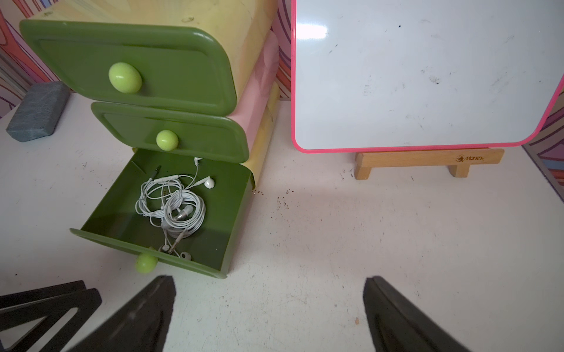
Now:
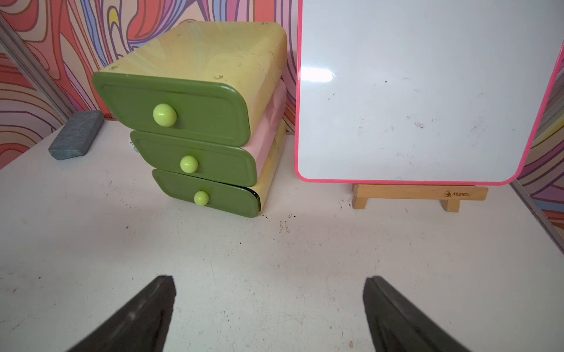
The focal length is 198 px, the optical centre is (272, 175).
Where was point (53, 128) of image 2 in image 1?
[12, 105]
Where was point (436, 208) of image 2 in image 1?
[443, 174]
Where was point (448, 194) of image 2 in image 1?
[461, 158]
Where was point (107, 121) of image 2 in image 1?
[73, 94]
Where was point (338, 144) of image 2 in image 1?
[341, 108]
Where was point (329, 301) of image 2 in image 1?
[333, 278]
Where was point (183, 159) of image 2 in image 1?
[159, 135]
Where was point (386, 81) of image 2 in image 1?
[400, 25]
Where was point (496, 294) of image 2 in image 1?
[504, 260]
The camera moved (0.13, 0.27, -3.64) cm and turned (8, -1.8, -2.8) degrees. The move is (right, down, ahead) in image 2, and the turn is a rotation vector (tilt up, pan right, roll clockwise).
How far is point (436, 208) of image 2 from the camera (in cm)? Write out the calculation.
In image 1: (443, 174)
Lens distortion: small
Corrected for the turn = (443, 174) rotated by (-8, 1.8, 2.8) degrees = (456, 211)
Disparity in x = 456 - 436 = 20 px
Pixels from centre = 456 - 272 = 184 px
Depth = (focal length * move right - pixels from centre * move ahead) / disparity = (198 * 0.13 - 184 * (-3.64)) / 20 = (25.74 - (-669.76)) / 20 = 695.5 / 20 = 34.8 cm
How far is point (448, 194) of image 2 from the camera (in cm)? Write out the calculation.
In image 1: (461, 158)
Lens distortion: small
Corrected for the turn = (461, 158) rotated by (-8, 1.8, 2.8) degrees = (473, 195)
Disparity in x = 473 - 448 = 25 px
Pixels from centre = 473 - 272 = 201 px
Depth = (focal length * move right - pixels from centre * move ahead) / disparity = (198 * 0.13 - 201 * (-3.64)) / 25 = (25.74 - (-731.64)) / 25 = 757.38 / 25 = 30.3 cm
